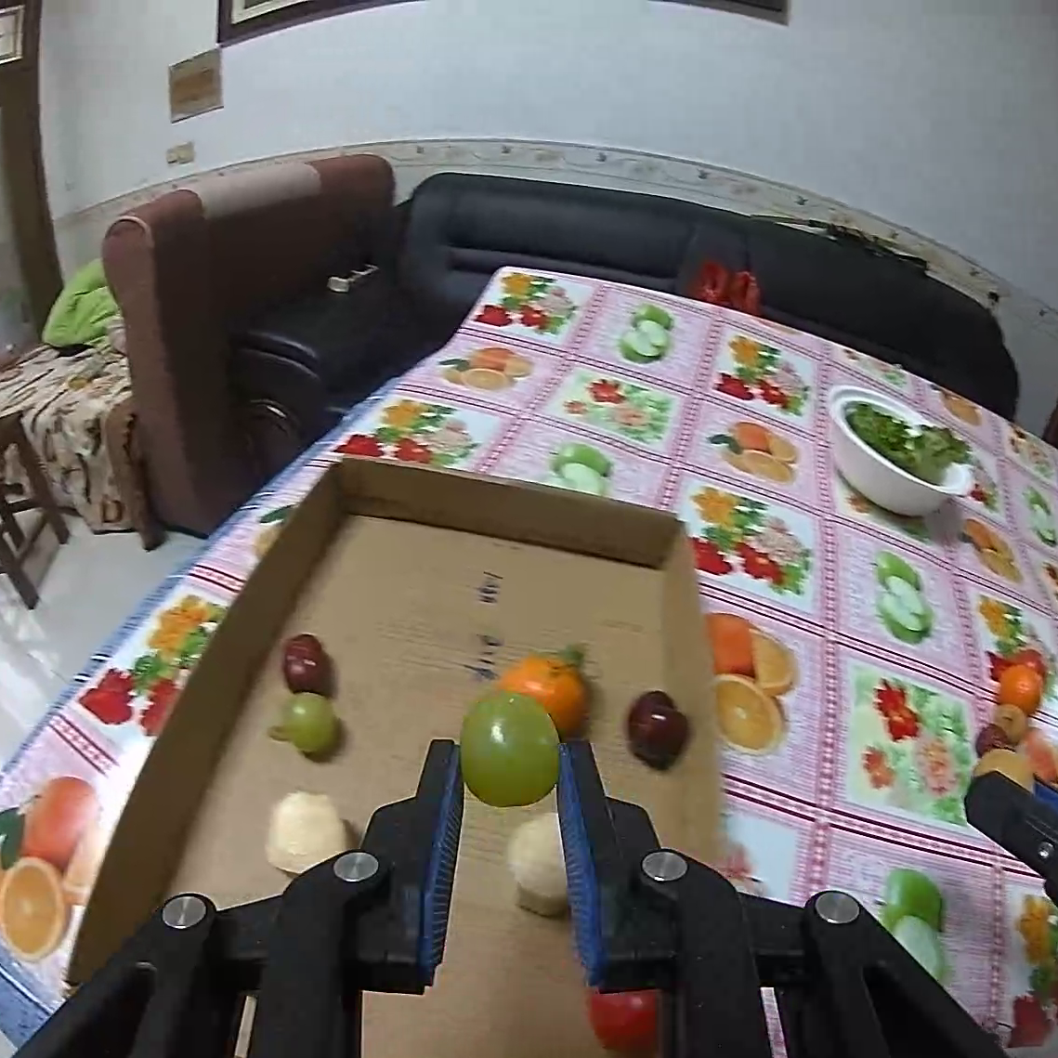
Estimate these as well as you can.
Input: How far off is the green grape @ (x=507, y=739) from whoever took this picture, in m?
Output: 0.110 metres
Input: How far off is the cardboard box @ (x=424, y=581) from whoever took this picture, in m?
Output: 0.302 metres
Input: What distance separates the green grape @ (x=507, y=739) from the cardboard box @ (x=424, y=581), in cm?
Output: 20.1 centimetres
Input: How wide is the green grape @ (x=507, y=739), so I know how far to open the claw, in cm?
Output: 1.9 centimetres
